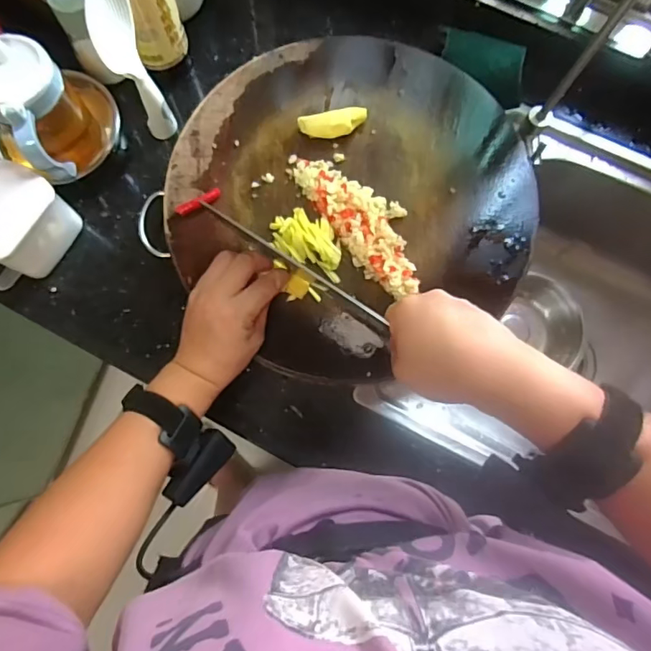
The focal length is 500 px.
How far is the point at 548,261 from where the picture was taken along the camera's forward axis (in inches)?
30.75

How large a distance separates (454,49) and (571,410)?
1.449 ft

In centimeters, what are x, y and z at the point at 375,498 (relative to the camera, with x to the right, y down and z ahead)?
(3.6, 12.4, 36.8)

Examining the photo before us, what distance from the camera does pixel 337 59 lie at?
0.53m

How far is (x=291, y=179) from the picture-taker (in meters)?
0.51

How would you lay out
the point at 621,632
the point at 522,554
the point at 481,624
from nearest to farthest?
the point at 481,624, the point at 621,632, the point at 522,554

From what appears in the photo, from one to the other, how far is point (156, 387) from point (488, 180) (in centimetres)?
38.4

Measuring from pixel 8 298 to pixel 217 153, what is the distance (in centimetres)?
27.5

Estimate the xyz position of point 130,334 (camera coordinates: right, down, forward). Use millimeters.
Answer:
(-210, 10, 528)

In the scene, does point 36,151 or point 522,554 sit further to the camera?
point 36,151

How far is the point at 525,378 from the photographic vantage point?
0.29m

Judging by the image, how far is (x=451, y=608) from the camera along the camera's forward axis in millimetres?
217

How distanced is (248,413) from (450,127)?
14.44 inches

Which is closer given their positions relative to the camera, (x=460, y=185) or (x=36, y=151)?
(x=36, y=151)

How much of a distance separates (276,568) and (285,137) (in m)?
0.41

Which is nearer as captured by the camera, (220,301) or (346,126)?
(220,301)

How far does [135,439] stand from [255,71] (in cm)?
39.9

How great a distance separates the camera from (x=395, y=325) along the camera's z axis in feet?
1.17

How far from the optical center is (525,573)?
0.27m

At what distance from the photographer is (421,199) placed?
0.51 m

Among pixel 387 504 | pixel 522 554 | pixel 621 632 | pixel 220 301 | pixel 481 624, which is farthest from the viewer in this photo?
pixel 220 301

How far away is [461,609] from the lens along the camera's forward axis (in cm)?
21.5

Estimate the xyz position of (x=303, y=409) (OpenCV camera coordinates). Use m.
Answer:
(-0.024, 0.086, 0.520)
